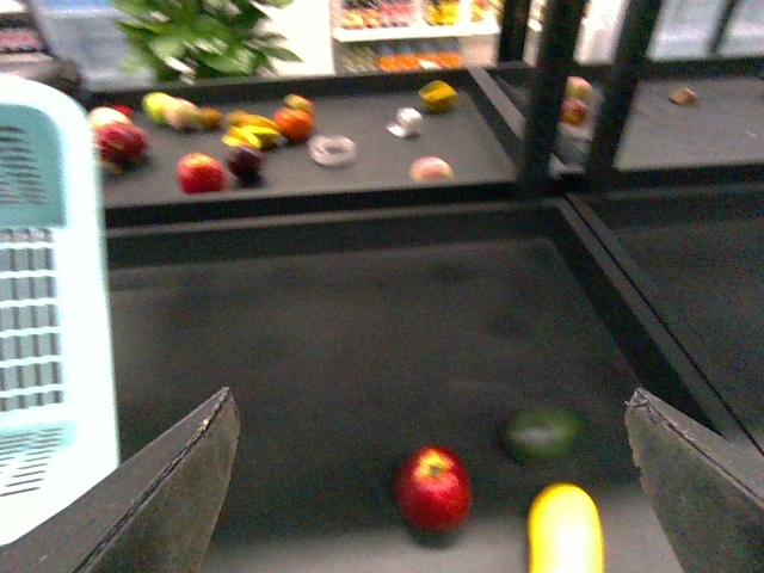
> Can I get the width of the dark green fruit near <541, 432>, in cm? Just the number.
5.2
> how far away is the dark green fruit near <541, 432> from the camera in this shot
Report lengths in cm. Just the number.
50.3
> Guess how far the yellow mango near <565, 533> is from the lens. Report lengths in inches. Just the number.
16.8
